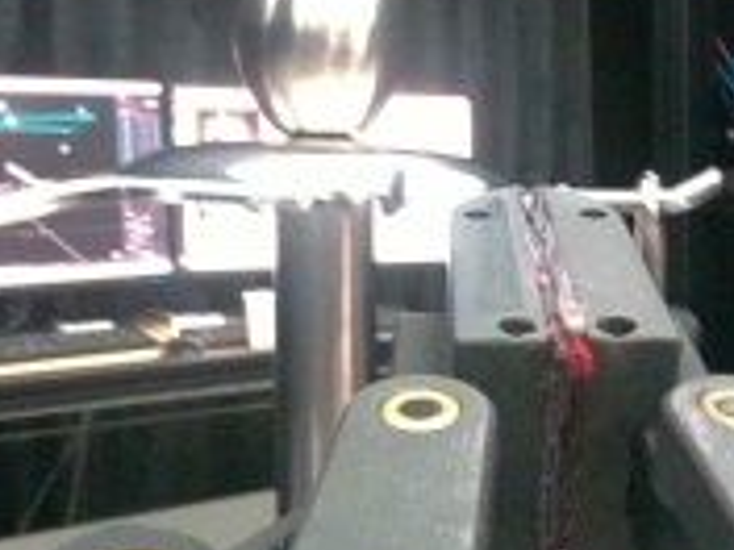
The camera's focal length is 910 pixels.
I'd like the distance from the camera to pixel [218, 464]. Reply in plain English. Depth: 2.1 metres.
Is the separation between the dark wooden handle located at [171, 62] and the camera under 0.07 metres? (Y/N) I can't find the dark wooden handle in this picture.
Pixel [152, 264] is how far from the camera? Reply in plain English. It's about 1.6 metres away.
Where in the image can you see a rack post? [323, 343]
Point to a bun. I can't spot any bun.
